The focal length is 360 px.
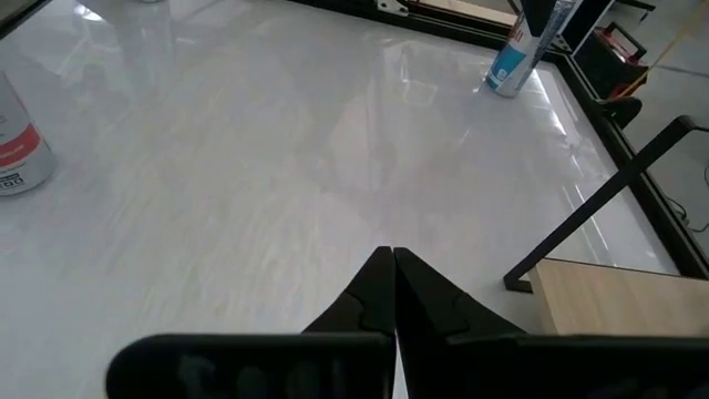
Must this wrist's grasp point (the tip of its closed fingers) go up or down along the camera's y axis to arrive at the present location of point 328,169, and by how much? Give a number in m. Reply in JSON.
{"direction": "up", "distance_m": 0.051}

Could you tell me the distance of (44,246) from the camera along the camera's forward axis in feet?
0.818

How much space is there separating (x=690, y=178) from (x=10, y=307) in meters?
2.880

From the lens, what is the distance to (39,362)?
0.210m

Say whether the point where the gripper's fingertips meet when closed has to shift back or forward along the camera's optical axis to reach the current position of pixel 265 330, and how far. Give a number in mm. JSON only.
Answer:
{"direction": "forward", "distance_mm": 140}

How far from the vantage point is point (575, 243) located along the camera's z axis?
36.8 centimetres

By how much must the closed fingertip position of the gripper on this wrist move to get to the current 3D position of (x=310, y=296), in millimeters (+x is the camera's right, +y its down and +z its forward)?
(-47, 53, 162)

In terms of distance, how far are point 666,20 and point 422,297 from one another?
487.2 centimetres

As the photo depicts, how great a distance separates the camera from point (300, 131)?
0.378 m

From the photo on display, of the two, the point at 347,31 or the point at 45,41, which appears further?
the point at 347,31

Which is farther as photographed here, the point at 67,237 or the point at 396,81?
the point at 396,81

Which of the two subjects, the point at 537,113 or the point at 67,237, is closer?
the point at 67,237

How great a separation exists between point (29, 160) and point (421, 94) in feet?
1.314

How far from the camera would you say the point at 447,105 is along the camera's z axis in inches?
18.51

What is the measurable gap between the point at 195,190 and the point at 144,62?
191 mm

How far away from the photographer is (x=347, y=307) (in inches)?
2.67

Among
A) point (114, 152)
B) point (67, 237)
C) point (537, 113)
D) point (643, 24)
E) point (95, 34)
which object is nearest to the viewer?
point (67, 237)

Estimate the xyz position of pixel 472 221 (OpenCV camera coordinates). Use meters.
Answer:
(0.111, 0.019, 0.354)

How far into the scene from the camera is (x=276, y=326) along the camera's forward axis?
0.253 metres

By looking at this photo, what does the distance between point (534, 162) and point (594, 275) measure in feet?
0.624

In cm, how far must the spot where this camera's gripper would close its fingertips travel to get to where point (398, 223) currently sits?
22.5

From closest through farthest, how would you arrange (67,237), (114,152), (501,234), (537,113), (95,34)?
(67,237) < (114,152) < (501,234) < (95,34) < (537,113)

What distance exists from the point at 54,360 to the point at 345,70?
1.317 ft

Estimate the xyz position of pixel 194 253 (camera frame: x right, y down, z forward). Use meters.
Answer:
(-0.125, 0.039, 0.271)

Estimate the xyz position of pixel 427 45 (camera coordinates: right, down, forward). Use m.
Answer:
(0.106, -0.243, 0.558)

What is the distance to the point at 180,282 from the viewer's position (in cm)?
25.6

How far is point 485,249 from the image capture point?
0.336 m
